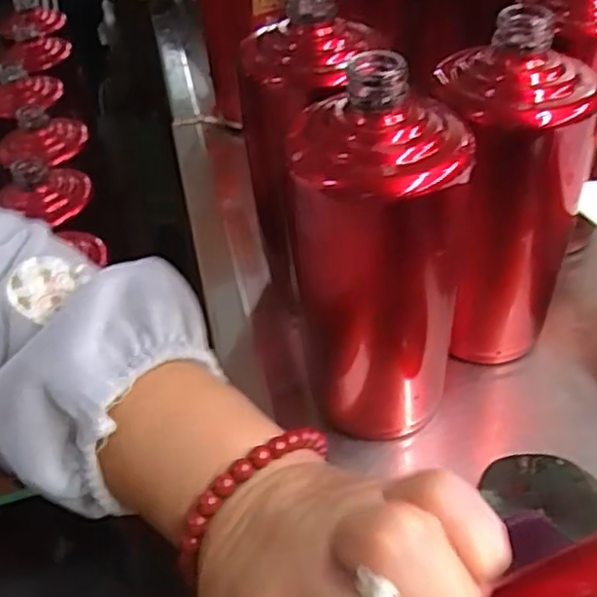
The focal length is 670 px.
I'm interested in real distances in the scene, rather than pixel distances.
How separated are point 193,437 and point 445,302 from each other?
0.577 feet

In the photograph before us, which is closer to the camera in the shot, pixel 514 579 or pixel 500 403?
pixel 514 579

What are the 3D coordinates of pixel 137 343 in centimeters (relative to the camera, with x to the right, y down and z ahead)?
(-6.3, 1.7, 27.6)

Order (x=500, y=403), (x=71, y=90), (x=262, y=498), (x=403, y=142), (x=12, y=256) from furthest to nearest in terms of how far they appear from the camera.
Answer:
(x=71, y=90) → (x=500, y=403) → (x=12, y=256) → (x=403, y=142) → (x=262, y=498)

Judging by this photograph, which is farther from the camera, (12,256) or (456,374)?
(456,374)

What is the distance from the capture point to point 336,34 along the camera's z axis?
33.8 centimetres

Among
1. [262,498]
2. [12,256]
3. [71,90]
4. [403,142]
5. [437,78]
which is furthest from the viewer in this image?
[71,90]

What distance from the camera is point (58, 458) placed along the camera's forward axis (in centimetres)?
26.6

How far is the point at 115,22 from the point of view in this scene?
1.143 m

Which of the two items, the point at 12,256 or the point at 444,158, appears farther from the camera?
the point at 12,256

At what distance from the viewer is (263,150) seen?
393 millimetres

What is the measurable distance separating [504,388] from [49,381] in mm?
261

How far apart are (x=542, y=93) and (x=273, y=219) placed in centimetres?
19.7

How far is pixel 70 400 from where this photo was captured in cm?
24.9

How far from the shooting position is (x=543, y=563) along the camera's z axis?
21.0 centimetres

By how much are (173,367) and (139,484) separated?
0.151 feet

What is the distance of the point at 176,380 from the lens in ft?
0.895

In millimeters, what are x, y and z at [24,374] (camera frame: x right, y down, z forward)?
(-98, 27, 255)

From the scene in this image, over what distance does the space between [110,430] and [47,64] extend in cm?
65.6

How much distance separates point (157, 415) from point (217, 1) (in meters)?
0.414

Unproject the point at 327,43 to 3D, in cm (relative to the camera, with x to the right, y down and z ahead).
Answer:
(1.5, -13.0, 33.2)

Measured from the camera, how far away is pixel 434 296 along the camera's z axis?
0.375m

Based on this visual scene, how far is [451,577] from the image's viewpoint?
160mm
